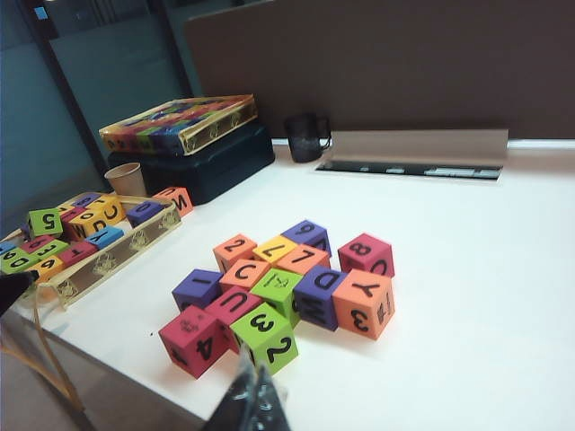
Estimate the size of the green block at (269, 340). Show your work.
Real span ≈ 6.9 cm
Edges: (249, 312), (286, 362)
Span in the image = √((286 - 249)² + (362 - 312)²) = 62 px
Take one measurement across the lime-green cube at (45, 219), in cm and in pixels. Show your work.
Real span ≈ 5.0 cm
Edges: (45, 209), (45, 233)
Span in the image = 233 - 209 = 24 px
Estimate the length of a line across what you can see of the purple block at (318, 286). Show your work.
Real span ≈ 6.8 cm
Edges: (312, 322), (323, 266)
Span in the image = √((323 - 312)² + (322 - 266)²) = 57 px
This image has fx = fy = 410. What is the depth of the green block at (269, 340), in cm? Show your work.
Depth = focal length × real span / span in the image = 410 × 6.9 / 62 = 45.6 cm
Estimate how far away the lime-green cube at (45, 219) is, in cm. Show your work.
Depth = focal length × real span / span in the image = 410 × 5.0 / 24 = 85.4 cm
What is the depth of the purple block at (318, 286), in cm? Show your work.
Depth = focal length × real span / span in the image = 410 × 6.8 / 57 = 48.9 cm
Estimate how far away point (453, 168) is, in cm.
77.4
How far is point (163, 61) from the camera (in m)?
3.390
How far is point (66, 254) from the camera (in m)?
0.699
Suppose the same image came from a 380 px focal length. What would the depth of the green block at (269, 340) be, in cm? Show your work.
Depth = focal length × real span / span in the image = 380 × 6.9 / 62 = 42.3 cm
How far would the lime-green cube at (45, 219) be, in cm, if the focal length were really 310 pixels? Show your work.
Depth = focal length × real span / span in the image = 310 × 5.0 / 24 = 64.6 cm
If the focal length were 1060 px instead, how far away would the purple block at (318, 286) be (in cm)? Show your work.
Depth = focal length × real span / span in the image = 1060 × 6.8 / 57 = 126.5 cm
